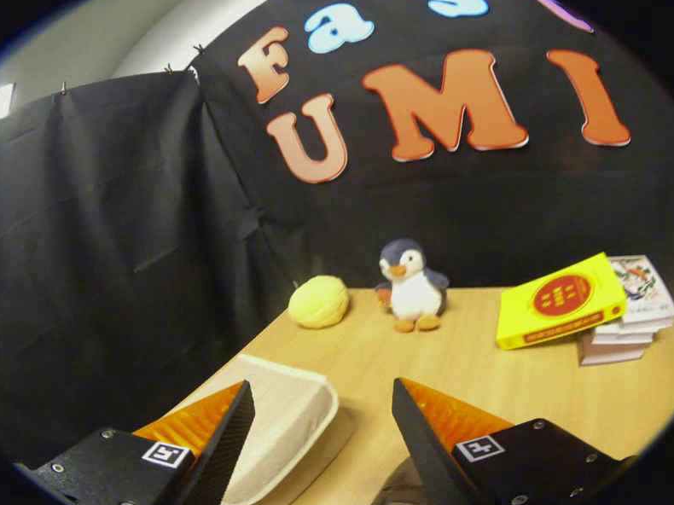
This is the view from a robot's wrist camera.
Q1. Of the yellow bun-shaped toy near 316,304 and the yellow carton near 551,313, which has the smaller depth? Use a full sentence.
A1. Between the yellow bun-shaped toy near 316,304 and the yellow carton near 551,313, the lens is nearest to the yellow carton.

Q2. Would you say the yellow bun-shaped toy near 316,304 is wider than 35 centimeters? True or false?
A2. false

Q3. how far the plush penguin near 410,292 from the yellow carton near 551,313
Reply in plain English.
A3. Straight-line distance, the plush penguin near 410,292 to the yellow carton near 551,313: 33.1 centimeters.

